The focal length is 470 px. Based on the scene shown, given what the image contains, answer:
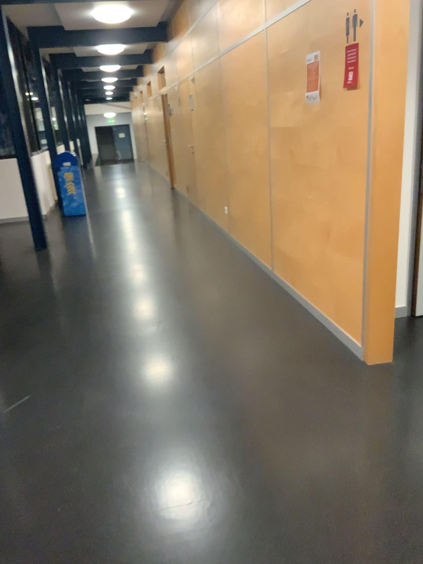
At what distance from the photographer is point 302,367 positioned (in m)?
2.76

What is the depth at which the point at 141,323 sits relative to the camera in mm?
3568

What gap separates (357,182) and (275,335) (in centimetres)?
118

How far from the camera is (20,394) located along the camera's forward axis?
270 centimetres

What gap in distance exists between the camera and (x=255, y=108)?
4066 mm

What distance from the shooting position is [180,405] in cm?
249

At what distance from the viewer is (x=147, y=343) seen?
3232 millimetres

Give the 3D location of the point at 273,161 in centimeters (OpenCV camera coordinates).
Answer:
(50, -93, 380)

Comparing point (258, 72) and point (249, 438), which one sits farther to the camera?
point (258, 72)

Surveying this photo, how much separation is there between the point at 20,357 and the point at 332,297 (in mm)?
2116

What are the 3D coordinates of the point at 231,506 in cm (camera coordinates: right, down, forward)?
(8, 88, 180)

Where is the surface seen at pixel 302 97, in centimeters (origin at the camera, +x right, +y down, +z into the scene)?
(60, -117, 308)

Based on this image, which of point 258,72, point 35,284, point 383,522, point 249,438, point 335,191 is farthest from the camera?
point 35,284

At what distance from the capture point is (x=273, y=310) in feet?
11.9

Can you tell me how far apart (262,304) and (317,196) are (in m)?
1.06

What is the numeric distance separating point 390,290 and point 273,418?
0.96m

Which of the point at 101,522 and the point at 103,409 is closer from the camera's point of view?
the point at 101,522

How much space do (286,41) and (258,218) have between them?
5.23ft

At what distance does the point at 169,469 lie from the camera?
2023 millimetres

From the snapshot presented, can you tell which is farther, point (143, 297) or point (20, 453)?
point (143, 297)

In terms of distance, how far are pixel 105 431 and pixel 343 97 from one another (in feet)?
7.04

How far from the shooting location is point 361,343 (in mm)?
2777

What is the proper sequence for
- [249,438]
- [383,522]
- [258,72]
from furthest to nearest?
1. [258,72]
2. [249,438]
3. [383,522]
